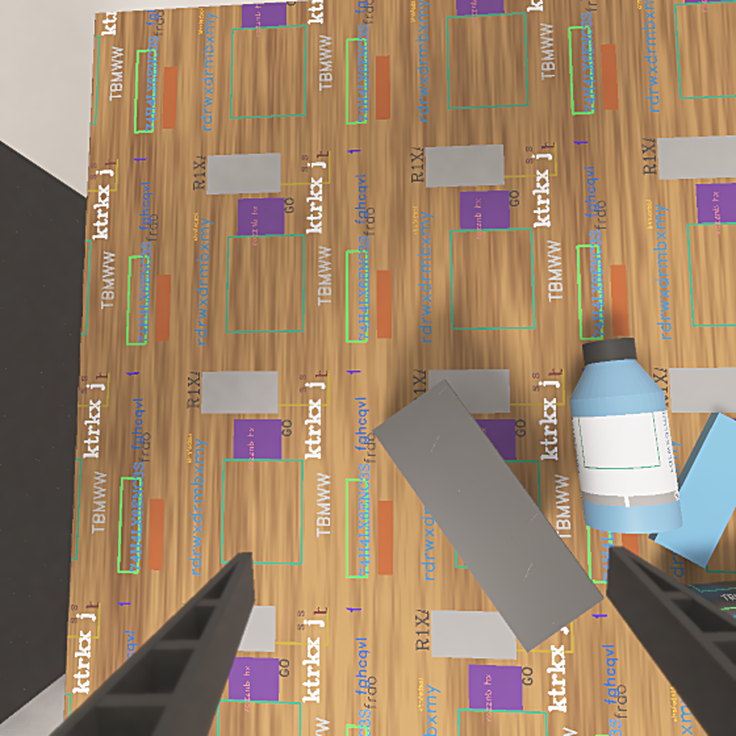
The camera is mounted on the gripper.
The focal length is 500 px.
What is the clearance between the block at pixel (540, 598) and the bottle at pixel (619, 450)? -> 0.026 m
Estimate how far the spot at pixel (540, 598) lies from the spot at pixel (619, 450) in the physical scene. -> 0.104 m
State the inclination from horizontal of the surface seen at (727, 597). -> 71 degrees
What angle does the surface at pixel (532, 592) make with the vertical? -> 90 degrees
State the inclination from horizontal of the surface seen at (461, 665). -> 0 degrees
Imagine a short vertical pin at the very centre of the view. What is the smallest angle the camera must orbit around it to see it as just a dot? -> 6 degrees
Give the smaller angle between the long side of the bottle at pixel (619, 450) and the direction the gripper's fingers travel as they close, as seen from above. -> 86 degrees
